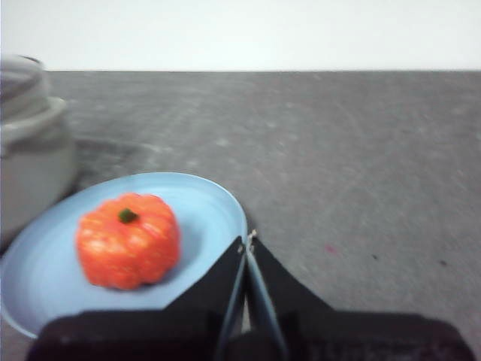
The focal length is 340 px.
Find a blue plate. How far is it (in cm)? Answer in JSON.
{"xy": [46, 287], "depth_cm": 27.8}
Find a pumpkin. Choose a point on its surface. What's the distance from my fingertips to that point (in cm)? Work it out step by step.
Where the fingertips would meet: pixel (246, 244), depth: about 13.4 cm
Pumpkin: pixel (128, 240), depth: about 24.7 cm
Ahead = object depth - fingertip depth = 24.7 - 13.4 = 11.3 cm
Right of the fingertips: about -8.6 cm
Down from the fingertips: about 1.8 cm
Total distance = sqrt(ahead^2 + right^2 + down^2) = sqrt(11.3^2 + (-8.6)^2 + 1.8^2) = 14.3 cm
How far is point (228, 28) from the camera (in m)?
0.727
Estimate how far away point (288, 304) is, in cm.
8.1
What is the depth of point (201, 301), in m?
0.082
